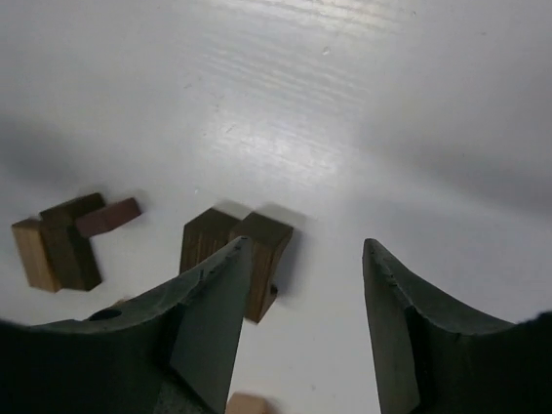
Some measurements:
Input: If the image were flipped vertically, which would be further left, the dark notched block at 111,217 or the brown block at 26,231?
Output: The brown block
Input: Working left-to-right across the frame, which of the brown block at 26,231 and the dark notched block at 111,217 gets handled last, the dark notched block at 111,217 or the brown block at 26,231?
Output: The dark notched block
